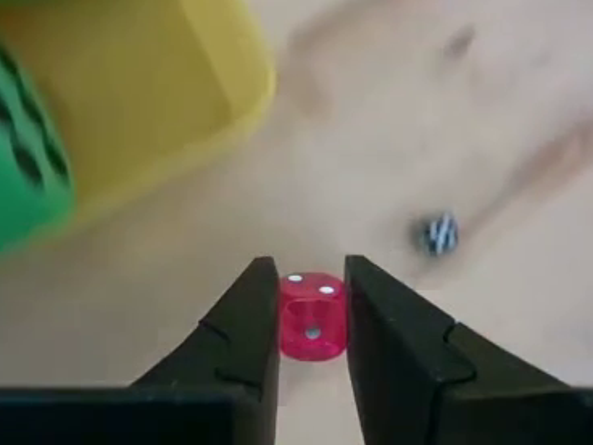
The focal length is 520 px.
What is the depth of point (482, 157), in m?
0.240
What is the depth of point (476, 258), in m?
0.235
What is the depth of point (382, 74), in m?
0.239
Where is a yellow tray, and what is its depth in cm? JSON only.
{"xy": [140, 50], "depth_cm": 22.8}
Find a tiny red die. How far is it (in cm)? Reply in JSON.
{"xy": [313, 292], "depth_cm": 10.2}
